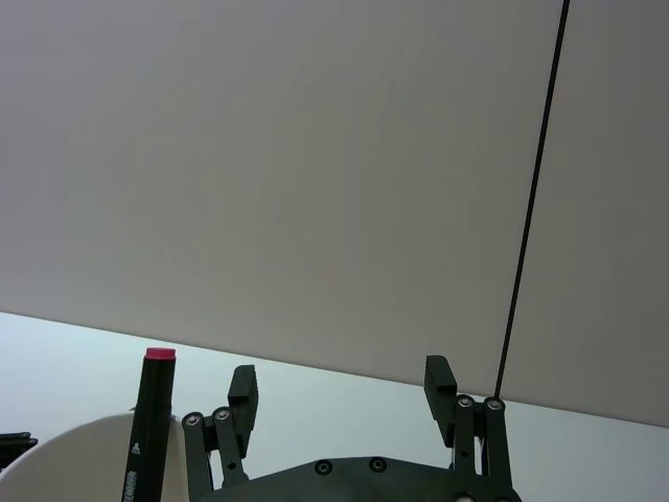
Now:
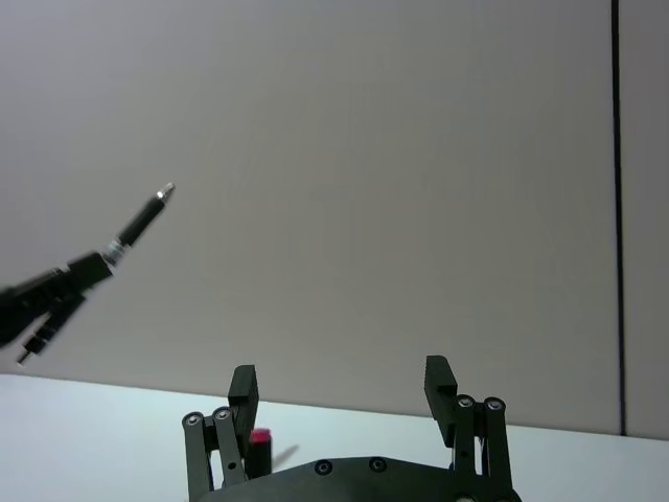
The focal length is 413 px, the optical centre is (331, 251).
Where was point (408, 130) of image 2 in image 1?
[362, 76]
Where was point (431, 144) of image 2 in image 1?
[382, 96]
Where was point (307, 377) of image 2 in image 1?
[218, 319]
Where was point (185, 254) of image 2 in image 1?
[98, 172]
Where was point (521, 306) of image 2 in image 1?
[438, 271]
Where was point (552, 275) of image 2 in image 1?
[471, 244]
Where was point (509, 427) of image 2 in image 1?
[408, 383]
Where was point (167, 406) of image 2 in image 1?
[57, 336]
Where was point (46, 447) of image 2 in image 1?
out of view
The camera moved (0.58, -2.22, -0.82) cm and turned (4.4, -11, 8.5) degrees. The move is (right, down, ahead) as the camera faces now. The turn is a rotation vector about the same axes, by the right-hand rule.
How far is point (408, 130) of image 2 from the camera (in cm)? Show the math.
Same point in image 1: (362, 76)
Lens distortion: small
Corrected for the turn = (362, 76) rotated by (-4.4, 11, -8.5) degrees = (417, 100)
Disparity in y = 100 - 130 = -30 px
Pixels from centre = 100 - 251 = -151 px
Depth = (focal length * move down - pixels from centre * move ahead) / disparity = (413 * (-2.22) - (-151) * (-0.82)) / (-30) = (-916.86 - 123.82) / (-30) = -1040.68 / (-30) = 34.7 cm
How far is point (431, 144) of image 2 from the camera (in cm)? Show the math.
Same point in image 1: (382, 96)
Lens distortion: small
Corrected for the turn = (382, 96) rotated by (-4.4, 11, -8.5) degrees = (441, 114)
Disparity in y = 114 - 144 = -30 px
Pixels from centre = 114 - 251 = -137 px
Depth = (focal length * move down - pixels from centre * move ahead) / disparity = (413 * (-2.22) - (-137) * (-0.82)) / (-30) = (-916.86 - 112.34) / (-30) = -1029.2 / (-30) = 34.3 cm
